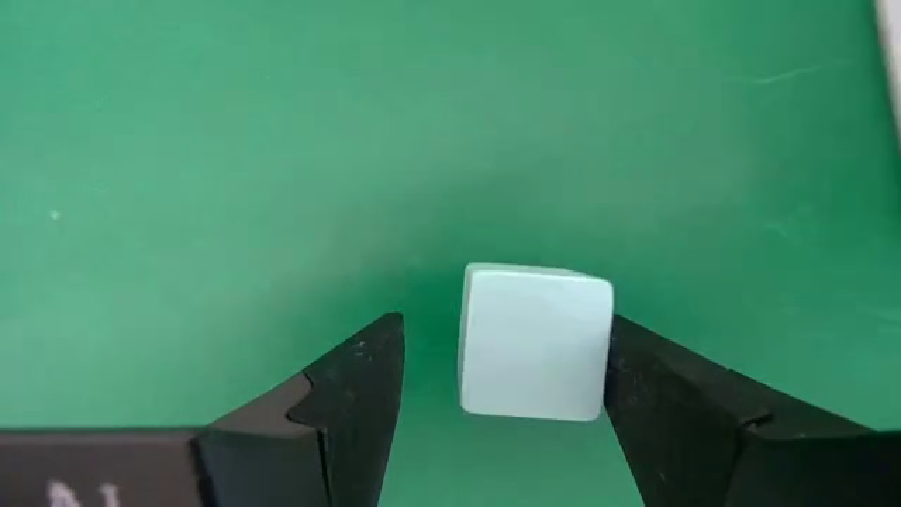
Q: How far away is the mint cube at (x=537, y=344) from the hand's fingertips?
A: 1.6 cm
